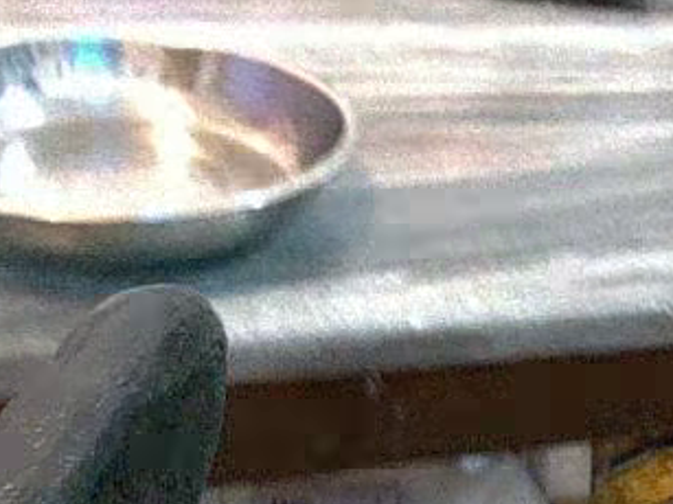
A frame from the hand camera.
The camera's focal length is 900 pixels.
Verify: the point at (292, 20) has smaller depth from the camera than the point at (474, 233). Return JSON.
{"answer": false}
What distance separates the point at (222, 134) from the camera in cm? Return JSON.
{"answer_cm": 34.2}
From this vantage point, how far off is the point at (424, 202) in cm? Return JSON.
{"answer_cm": 33.6}
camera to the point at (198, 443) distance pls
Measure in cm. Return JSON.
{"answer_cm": 9.4}
